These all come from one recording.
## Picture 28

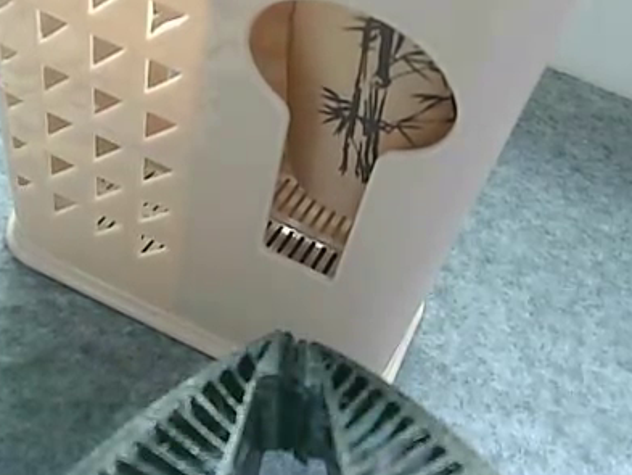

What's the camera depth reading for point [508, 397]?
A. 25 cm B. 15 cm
A.
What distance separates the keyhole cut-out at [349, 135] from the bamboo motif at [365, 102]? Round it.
1 cm
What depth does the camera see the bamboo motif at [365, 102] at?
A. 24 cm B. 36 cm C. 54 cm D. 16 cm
D.
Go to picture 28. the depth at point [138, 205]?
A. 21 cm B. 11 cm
A.
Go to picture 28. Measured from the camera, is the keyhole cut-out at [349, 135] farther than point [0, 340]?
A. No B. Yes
A.
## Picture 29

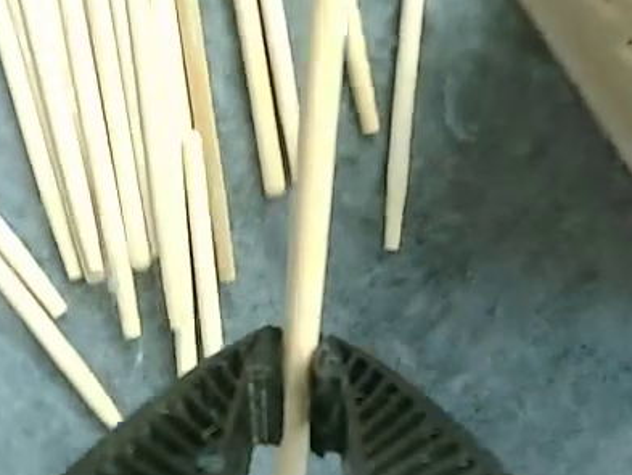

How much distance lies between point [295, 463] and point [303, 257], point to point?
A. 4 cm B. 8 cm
A.
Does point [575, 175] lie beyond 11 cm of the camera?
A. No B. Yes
B.
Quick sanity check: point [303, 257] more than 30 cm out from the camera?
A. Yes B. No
B.
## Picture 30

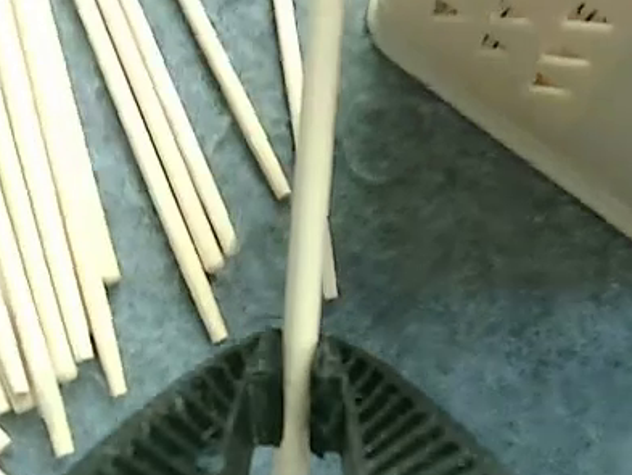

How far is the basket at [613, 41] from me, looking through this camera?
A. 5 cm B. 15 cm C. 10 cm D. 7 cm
B.
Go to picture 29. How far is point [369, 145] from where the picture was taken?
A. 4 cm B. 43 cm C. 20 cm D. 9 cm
C.
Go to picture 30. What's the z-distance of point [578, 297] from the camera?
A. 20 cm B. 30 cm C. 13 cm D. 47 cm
A.
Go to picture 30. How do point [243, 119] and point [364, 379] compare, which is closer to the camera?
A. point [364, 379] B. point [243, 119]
A.
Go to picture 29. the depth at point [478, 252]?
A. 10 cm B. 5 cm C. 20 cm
C.
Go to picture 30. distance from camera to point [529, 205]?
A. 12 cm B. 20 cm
B.
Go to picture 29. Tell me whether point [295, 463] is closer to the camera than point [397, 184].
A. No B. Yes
B.
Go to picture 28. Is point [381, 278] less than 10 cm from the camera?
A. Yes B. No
B.
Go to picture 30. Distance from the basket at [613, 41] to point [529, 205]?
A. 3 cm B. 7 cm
B.
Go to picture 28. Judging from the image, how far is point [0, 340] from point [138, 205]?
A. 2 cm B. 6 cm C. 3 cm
B.
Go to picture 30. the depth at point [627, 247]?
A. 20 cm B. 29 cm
A.
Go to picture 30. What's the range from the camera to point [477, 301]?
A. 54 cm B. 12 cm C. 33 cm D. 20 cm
D.
